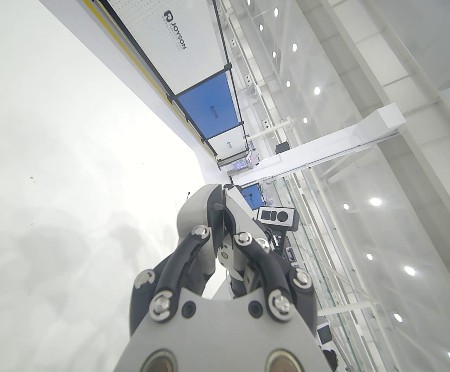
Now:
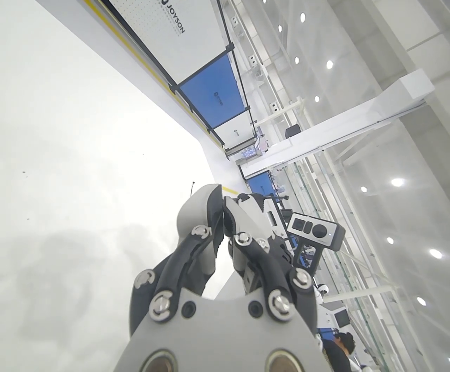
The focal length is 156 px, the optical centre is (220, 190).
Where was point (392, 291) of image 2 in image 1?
[371, 306]
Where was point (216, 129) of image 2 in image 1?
[209, 140]
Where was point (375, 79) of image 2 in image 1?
[356, 107]
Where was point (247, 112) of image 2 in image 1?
[241, 126]
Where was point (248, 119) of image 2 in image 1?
[241, 133]
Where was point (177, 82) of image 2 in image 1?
[175, 93]
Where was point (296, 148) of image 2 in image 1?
[285, 164]
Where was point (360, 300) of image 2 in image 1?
[342, 316]
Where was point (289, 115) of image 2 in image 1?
[279, 132]
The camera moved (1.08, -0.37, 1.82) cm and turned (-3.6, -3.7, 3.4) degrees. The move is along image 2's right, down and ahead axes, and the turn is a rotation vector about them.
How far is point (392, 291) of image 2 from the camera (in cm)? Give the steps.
In image 1: (371, 306)
Lens distortion: small
Corrected for the turn = (371, 306) rotated by (3.6, 3.7, -3.4) degrees = (391, 289)
Parallax in y = 289 - 291 = -2 px, too small to triangulate
Estimated depth ≈ 332.5 cm
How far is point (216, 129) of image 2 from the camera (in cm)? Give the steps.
In image 1: (209, 140)
Lens distortion: small
Corrected for the turn = (209, 140) rotated by (3.6, 3.7, -3.4) degrees = (216, 130)
Parallax in y = 130 - 129 = 1 px, too small to triangulate
Estimated depth ≈ 248.6 cm
